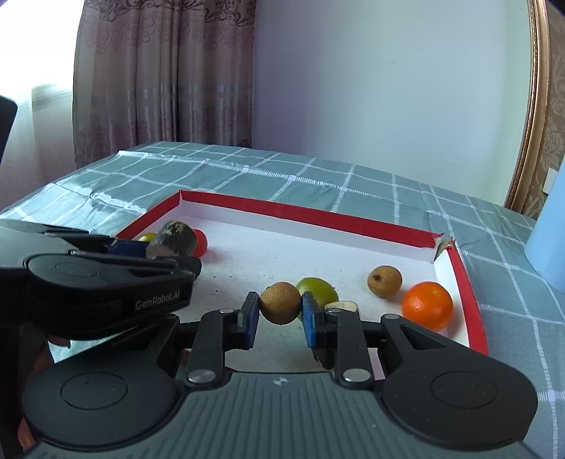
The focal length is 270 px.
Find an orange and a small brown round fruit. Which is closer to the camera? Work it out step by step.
Orange: at (426, 305), depth ≈ 17.2 cm
Small brown round fruit: at (385, 279), depth ≈ 20.4 cm
Compare the depths: 17.2 < 20.4
Closer: orange
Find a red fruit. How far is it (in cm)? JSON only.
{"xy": [204, 241], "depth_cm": 25.0}
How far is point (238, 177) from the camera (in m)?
0.45
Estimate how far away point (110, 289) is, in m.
0.08
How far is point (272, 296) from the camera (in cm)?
13.4
